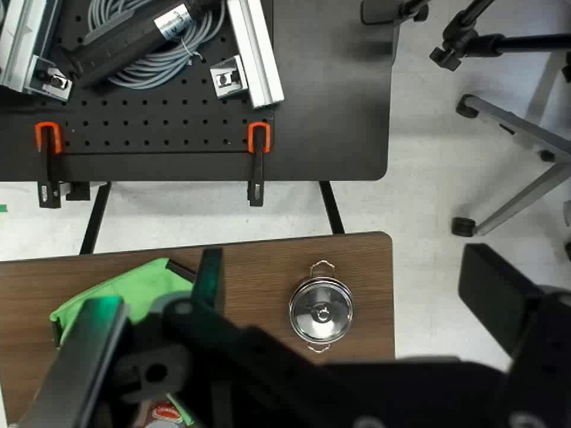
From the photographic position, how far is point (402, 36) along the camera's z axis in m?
1.33

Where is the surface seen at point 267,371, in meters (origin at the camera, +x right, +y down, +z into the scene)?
(-0.004, 0.031, 0.085)

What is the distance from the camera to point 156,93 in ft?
1.87

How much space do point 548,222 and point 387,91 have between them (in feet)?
3.64

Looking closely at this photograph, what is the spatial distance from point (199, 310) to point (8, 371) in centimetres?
73.0

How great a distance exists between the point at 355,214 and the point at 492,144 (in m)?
0.47

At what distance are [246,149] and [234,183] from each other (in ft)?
2.59

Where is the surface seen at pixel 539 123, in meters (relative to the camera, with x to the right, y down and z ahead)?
(0.781, -0.280, 1.376)

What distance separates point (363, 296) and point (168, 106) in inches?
16.09

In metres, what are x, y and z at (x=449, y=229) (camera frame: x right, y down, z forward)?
(0.523, 0.049, 1.415)

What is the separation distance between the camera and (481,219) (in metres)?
1.42

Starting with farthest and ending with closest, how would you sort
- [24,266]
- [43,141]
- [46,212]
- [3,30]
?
[46,212]
[24,266]
[43,141]
[3,30]

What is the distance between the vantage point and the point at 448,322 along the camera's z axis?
1454 mm

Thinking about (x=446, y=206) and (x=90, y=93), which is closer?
(x=90, y=93)

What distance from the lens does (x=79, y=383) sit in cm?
8.6

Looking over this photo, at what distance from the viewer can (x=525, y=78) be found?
1.35 meters

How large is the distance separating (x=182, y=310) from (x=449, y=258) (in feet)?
4.70

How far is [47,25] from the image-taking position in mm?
522

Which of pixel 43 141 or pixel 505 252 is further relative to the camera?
pixel 505 252

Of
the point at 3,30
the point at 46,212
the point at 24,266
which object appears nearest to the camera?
the point at 3,30

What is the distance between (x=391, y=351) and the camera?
710mm

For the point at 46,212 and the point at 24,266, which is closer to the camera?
the point at 24,266

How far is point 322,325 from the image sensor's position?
0.68m
